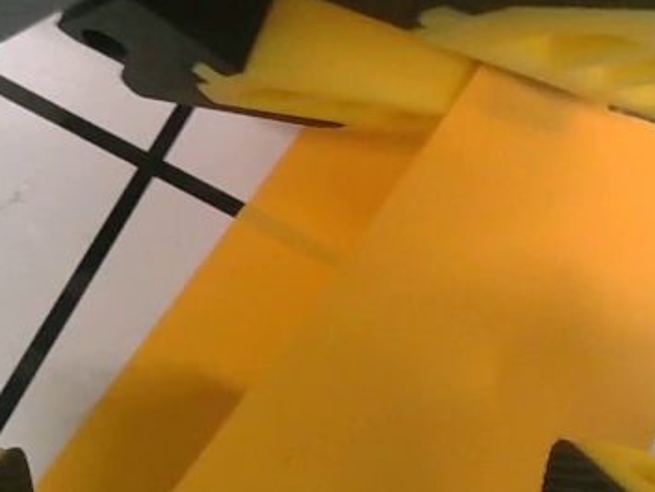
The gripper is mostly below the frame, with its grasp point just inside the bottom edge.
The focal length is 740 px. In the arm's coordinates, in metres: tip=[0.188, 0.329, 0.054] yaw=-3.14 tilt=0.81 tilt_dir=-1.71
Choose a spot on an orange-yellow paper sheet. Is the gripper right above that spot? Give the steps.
Orange-yellow paper sheet: at (238, 312)
Where the gripper would land: (252, 481)
Offset right in the image ≈ -0.002 m
Offset up in the image ≈ 0.031 m
Image right, in the arm's axes = (cos(yaw), sin(yaw)) = (cos(-3.14), sin(-3.14)) = (-1.000, -0.002)
Image up, in the arm's axes = (-sin(yaw), cos(yaw)) = (0.002, -1.000)
Move = offset right × image right + offset up × image up = -0.002 × (-1.000, -0.002) + 0.031 × (0.002, -1.000) = (0.002, -0.031) m
Goal = tip + move = (0.188, 0.329) + (0.002, -0.031) = (0.190, 0.298) m
Distance to move = √(0.002² + (-0.031)²) = 0.031 m
Lined up (within 0.02 m)? 0.031 ≥ 0.02, so no
